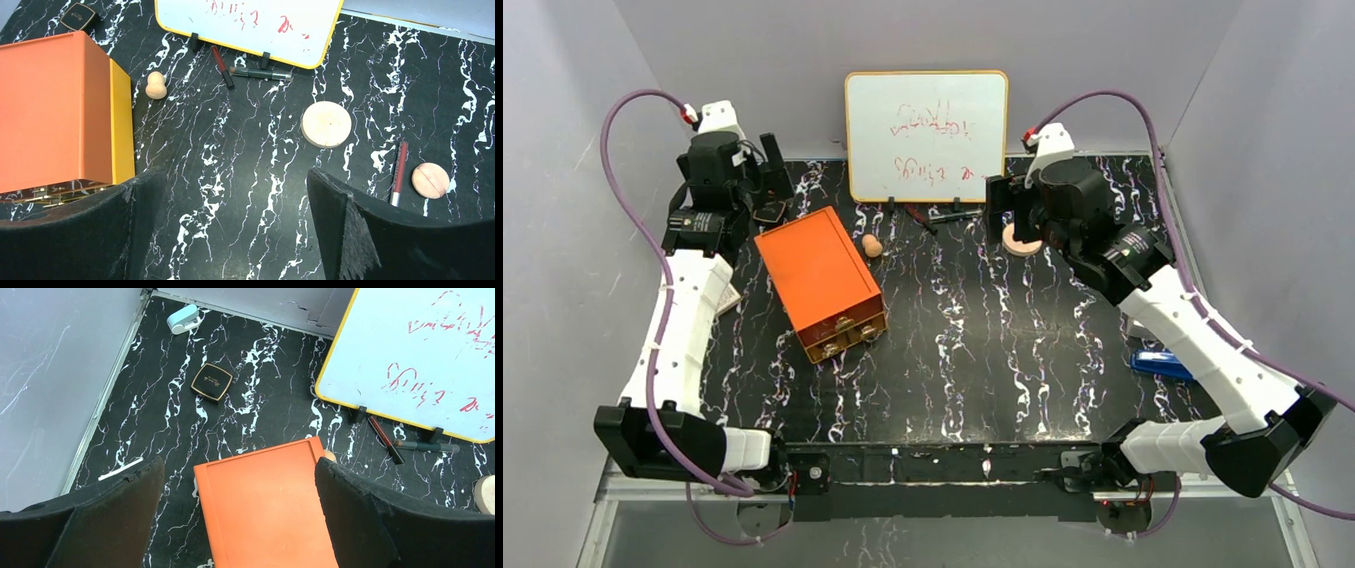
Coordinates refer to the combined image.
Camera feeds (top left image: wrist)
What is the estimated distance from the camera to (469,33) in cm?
49.7

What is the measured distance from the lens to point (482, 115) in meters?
0.454

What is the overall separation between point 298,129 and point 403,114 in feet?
0.649

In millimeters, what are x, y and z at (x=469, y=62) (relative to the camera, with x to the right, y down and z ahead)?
(427, -154, 482)

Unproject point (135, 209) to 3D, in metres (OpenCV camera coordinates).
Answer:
(-0.049, 0.030, 0.112)

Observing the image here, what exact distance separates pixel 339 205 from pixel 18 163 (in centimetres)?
41.3

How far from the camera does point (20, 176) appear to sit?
1.073 ft

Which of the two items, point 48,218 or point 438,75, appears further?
point 438,75

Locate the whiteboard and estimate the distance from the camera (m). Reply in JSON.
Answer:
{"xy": [251, 24], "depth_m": 0.462}

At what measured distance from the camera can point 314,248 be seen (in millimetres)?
417

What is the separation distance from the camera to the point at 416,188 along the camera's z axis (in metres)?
0.421

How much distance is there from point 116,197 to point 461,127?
22.22 inches

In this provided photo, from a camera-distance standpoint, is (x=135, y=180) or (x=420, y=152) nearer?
(x=135, y=180)

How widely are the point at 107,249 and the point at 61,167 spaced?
1.007 feet

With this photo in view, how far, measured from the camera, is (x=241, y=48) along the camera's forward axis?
0.493 m

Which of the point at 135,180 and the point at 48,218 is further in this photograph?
the point at 135,180

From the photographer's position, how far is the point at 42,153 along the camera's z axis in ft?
1.095

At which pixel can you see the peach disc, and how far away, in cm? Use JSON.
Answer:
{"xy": [326, 123], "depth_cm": 45.7}

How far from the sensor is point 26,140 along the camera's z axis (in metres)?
0.341
